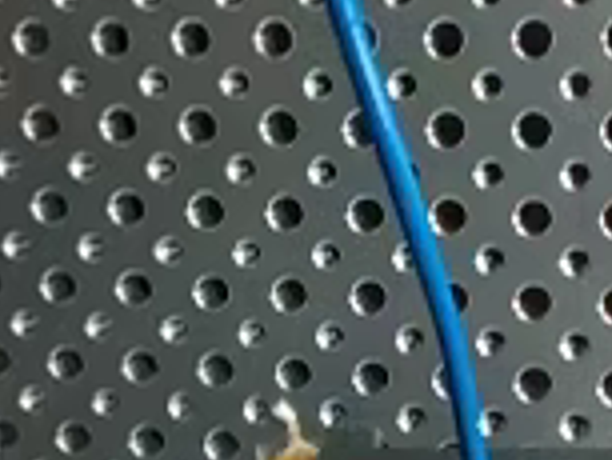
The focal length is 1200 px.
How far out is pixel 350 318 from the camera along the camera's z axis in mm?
292

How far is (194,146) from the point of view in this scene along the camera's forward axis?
0.30m

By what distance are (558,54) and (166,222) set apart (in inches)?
4.09

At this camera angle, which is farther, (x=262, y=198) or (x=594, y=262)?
(x=262, y=198)

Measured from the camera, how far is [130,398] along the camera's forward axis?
0.32 metres

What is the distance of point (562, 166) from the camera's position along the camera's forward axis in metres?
0.27

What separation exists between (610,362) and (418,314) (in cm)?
4.7

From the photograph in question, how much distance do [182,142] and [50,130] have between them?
1.44 inches

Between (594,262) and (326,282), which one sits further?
(326,282)

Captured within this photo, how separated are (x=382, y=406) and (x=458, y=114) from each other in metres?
0.07

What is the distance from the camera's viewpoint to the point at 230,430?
308 mm

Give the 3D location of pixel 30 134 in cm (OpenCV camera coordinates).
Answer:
(-6.6, -2.3, 31.1)

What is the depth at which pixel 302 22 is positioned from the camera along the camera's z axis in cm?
28.3

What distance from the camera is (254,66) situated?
0.29 metres

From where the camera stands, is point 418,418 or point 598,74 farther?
point 418,418

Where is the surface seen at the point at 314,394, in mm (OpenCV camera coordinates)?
(2, 41, 299)

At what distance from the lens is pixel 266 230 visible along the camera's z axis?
29.5 cm

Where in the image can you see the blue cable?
[394,170]
